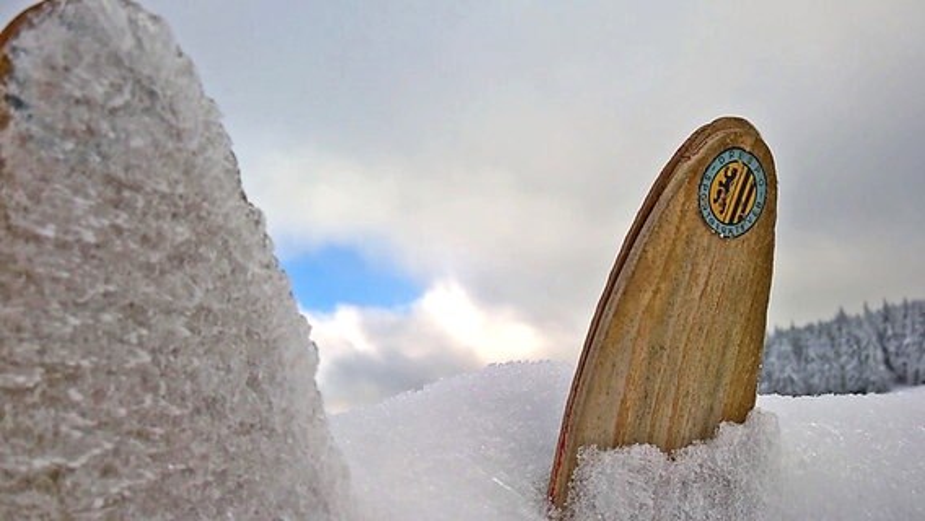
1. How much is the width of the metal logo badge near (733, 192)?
30 mm
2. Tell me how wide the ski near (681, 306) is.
74 mm
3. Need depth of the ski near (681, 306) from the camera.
638 mm
